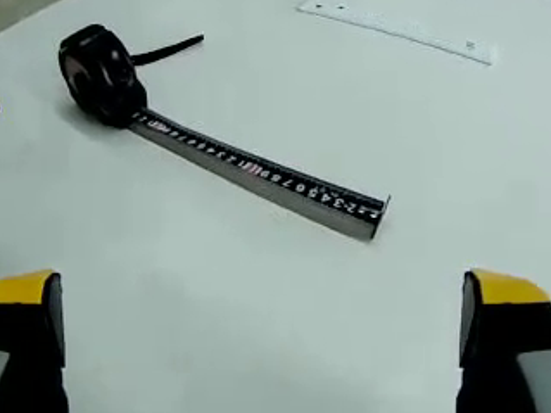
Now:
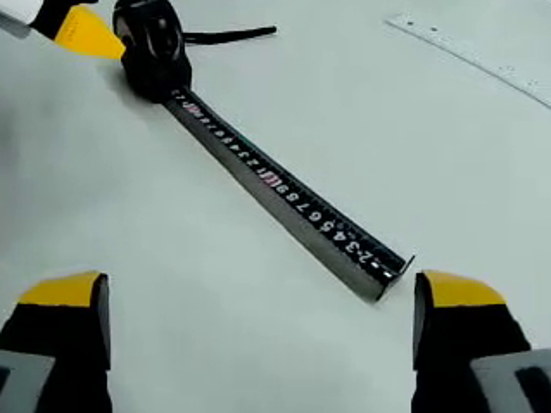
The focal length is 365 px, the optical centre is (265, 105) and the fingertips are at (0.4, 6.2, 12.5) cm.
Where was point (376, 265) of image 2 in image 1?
[362, 211]
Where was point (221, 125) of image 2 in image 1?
[190, 134]
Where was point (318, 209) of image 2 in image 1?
[301, 182]
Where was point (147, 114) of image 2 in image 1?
[115, 141]
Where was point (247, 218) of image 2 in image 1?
[238, 206]
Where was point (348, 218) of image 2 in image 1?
[327, 182]
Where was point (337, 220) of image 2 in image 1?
[319, 186]
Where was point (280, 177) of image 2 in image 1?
[259, 164]
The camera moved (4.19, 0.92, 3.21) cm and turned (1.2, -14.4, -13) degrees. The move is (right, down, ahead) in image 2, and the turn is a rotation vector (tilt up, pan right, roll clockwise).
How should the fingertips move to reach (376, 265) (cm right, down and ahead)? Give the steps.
Same point in image 1: (362, 211)
Lens distortion: too large to triangulate
Estimated depth ≈ 17.6 cm
Right of the camera ≈ 5.9 cm
Down from the camera ≈ 8.5 cm
Offset = (right, down, depth) - fingertips = (5.9, 8.5, 17.6) - (0.4, 6.2, 12.5) = (5.5, 2.3, 5.1) cm
If I closed now, would that point be between the fingertips? no
